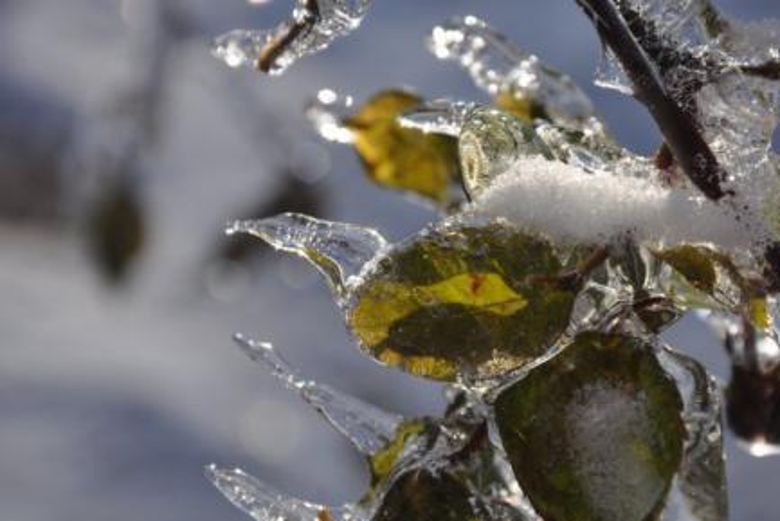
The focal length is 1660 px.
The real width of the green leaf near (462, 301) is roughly two centimetres.
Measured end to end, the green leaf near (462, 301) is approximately three centimetres.
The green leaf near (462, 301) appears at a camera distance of twenty-five centimetres.
